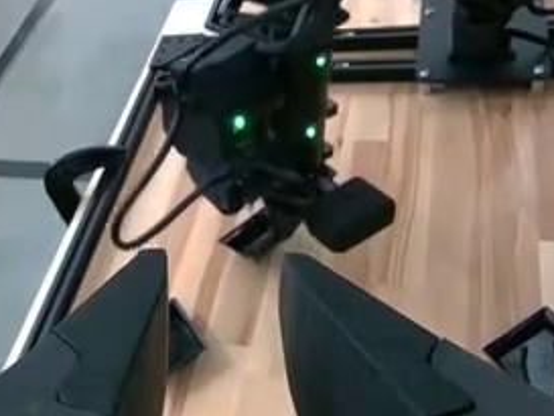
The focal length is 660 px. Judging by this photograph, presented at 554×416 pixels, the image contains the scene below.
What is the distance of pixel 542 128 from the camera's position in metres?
0.666

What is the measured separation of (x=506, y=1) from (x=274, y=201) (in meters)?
0.312

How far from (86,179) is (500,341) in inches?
18.28

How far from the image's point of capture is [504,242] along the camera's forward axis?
59.5cm

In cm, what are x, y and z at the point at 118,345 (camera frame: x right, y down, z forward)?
(-1.7, 1.5, 7.1)

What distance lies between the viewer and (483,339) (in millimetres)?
545

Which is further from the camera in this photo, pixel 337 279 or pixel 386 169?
pixel 386 169

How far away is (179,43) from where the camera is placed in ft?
2.714

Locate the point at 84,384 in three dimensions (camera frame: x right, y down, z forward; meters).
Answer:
(-0.019, 0.017, 0.062)

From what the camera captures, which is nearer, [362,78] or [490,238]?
[490,238]

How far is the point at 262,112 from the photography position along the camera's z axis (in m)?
0.433

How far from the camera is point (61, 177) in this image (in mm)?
702

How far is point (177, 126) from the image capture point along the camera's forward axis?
0.435 m

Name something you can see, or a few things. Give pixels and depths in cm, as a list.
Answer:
- held dish (345,214): 48.5 cm

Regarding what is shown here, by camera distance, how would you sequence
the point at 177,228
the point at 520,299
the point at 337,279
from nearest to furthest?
the point at 337,279, the point at 520,299, the point at 177,228

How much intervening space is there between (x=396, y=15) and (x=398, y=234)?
31.9 cm

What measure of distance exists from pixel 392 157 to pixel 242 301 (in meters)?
0.212

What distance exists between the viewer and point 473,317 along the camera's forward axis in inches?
21.94
